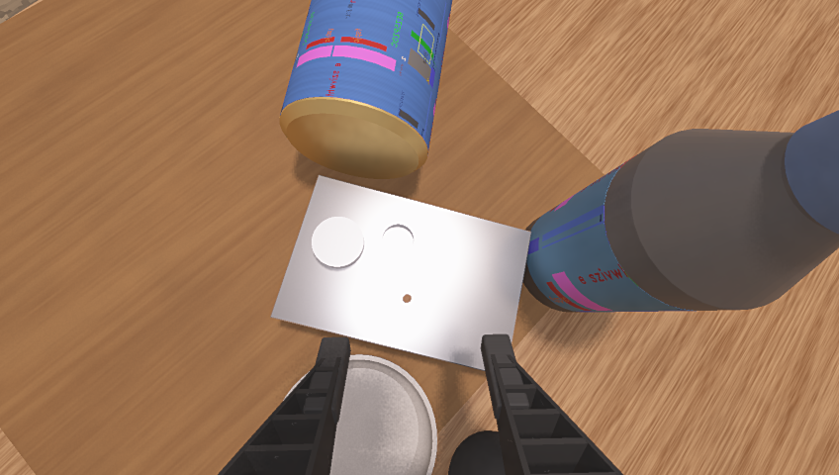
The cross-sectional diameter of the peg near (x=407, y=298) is 4 millimeters.
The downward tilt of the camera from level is 76°.
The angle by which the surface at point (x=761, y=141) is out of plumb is 32°.
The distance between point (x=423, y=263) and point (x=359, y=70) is 94 millimeters.
